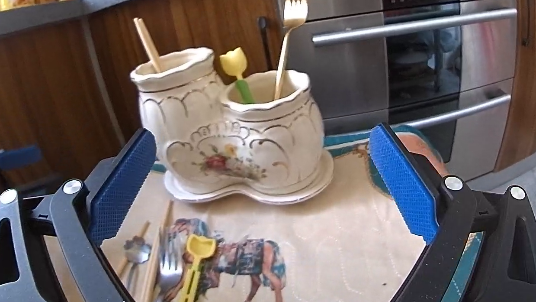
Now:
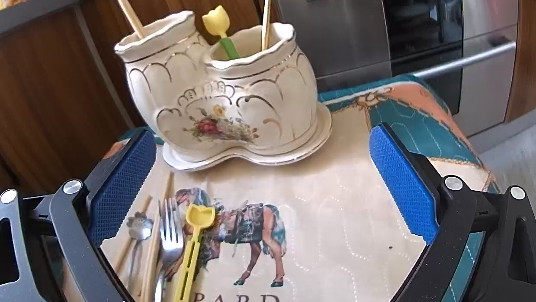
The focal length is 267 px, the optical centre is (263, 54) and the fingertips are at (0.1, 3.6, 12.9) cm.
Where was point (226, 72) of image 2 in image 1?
[243, 114]
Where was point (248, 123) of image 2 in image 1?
[258, 164]
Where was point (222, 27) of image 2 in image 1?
[239, 68]
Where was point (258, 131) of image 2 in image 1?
[266, 172]
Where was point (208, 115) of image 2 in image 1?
[219, 152]
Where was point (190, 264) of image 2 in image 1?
[190, 291]
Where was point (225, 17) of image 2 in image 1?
[242, 60]
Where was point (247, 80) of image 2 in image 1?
[262, 125]
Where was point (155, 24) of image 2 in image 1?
[171, 55]
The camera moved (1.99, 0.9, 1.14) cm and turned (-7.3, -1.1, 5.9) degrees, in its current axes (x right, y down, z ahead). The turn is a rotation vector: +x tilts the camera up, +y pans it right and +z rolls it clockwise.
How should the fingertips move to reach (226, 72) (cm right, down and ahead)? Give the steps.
In image 1: (243, 114)
Lens distortion: small
Without the rotation = (243, 114) rotated by (7.3, 1.1, -5.9) degrees = (253, 81)
Disparity in x = 253 - 226 = 27 px
Pixels from centre = 253 - 263 = -10 px
Depth = (focal length * move right - pixels from centre * move ahead) / disparity = (267 * 1.99 - (-10) * 1.14) / 27 = (531.33 - (-11.4)) / 27 = 542.73 / 27 = 20.1 cm
Right of the camera = (x - centre x) * depth / focal length = (226 - 263) * 20.1 / 267 = -2.8 cm
Down from the camera = (y - centre y) * depth / focal length = (72 - 54) * 20.1 / 267 = 1.4 cm
From the fingertips = (right, down, depth) - fingertips = (-2.8, 1.4, 20.1) - (0.1, 3.6, 12.9) = (-2.9, -2.2, 7.2) cm
Between the fingers? no
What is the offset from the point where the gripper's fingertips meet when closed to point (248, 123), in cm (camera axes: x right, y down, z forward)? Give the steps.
In image 1: (258, 164)
Lens distortion: small
Without the rotation = (258, 164) rotated by (7.3, 1.1, -5.9) degrees = (272, 126)
Disparity in x = 272 - 248 = 24 px
Pixels from centre = 272 - 263 = 9 px
Depth = (focal length * move right - pixels from centre * move ahead) / disparity = (267 * 1.99 - 9 * 1.14) / 24 = (531.33 - 10.26) / 24 = 521.07 / 24 = 21.7 cm
Right of the camera ≈ -1.3 cm
Down from the camera ≈ 5.8 cm
From the fingertips = (right, down, depth) - fingertips = (-1.3, 5.8, 21.7) - (0.1, 3.6, 12.9) = (-1.4, 2.2, 8.8) cm
Between the fingers? no
